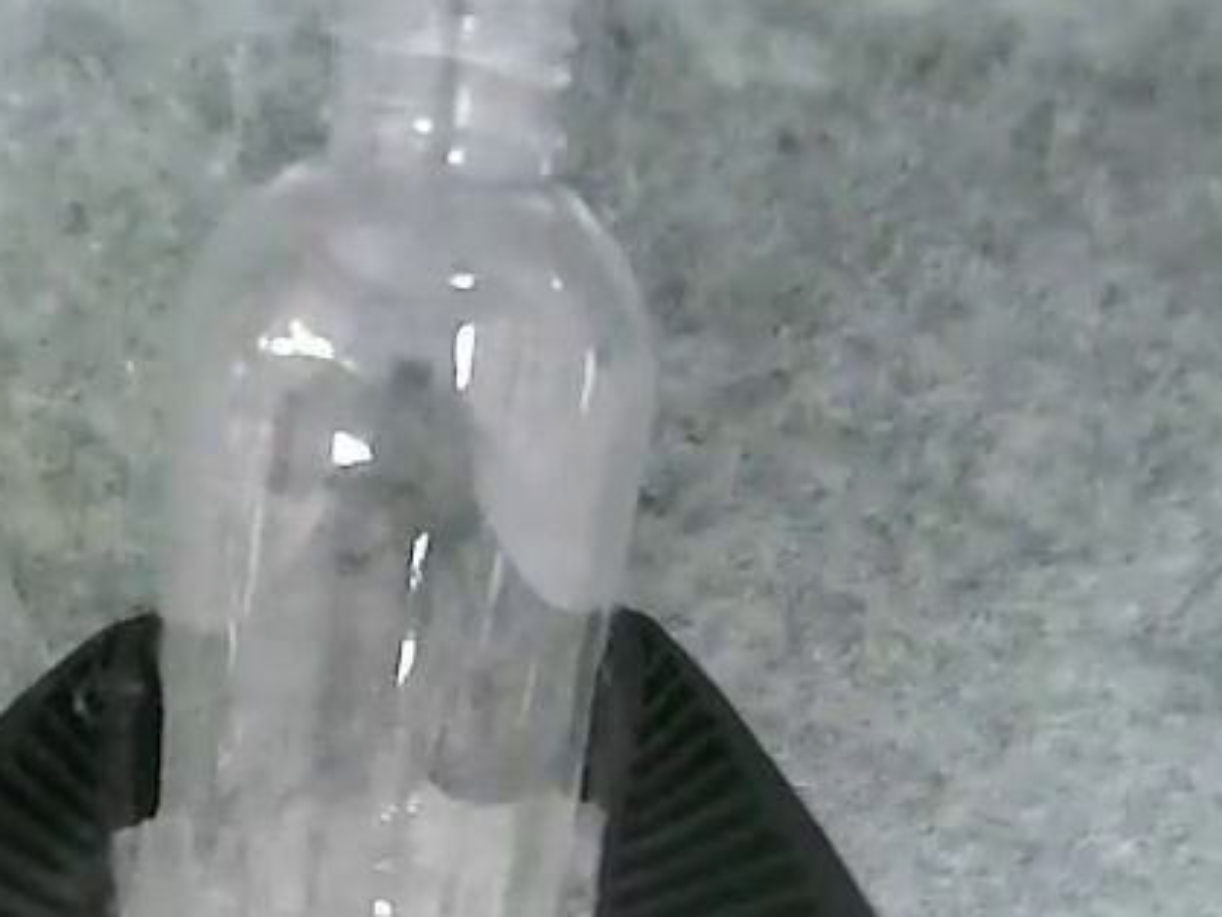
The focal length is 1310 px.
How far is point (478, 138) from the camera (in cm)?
11.9
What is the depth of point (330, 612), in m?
0.132
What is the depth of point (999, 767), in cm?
15.6
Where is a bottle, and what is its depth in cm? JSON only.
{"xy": [414, 379], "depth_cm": 12.4}
